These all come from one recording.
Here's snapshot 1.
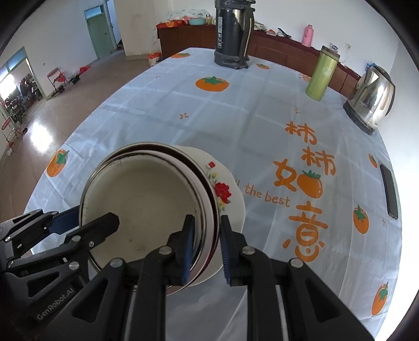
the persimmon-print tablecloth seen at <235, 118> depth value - 303 mm
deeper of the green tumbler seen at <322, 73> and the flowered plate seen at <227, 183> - The green tumbler
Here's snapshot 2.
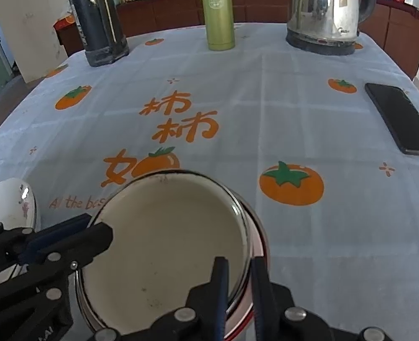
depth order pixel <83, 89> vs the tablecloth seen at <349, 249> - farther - Pixel <83, 89>
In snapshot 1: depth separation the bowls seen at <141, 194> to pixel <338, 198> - 74 mm
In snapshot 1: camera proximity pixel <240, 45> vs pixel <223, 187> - Pixel <223, 187>
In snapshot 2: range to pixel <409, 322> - 130 mm
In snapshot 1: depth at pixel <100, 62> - 3174 mm
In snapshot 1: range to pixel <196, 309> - 150 mm
